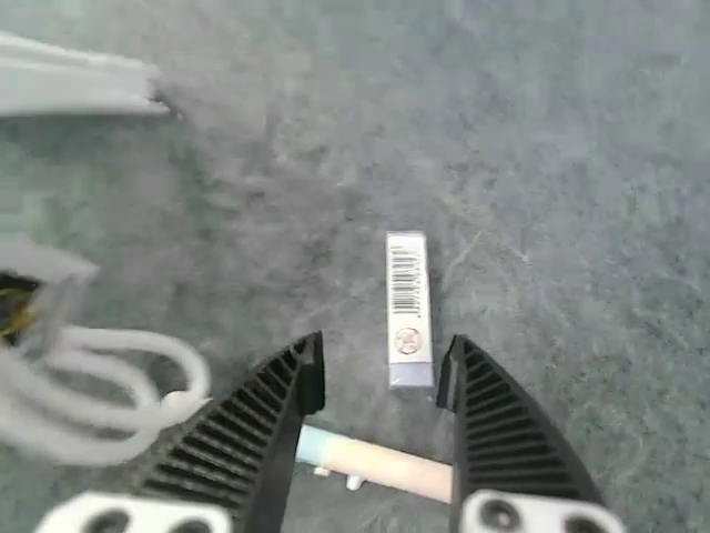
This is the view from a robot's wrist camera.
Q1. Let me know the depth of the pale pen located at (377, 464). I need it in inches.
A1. 7.1 in from the camera.

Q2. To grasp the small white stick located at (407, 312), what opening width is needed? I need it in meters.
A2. I'd say 0.017 m.

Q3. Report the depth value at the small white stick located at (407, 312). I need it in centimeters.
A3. 20.2 cm.

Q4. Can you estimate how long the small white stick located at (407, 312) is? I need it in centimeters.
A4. About 6.4 cm, I think.

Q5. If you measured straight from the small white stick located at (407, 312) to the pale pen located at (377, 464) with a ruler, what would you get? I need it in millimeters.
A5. Straight line: 58 mm.

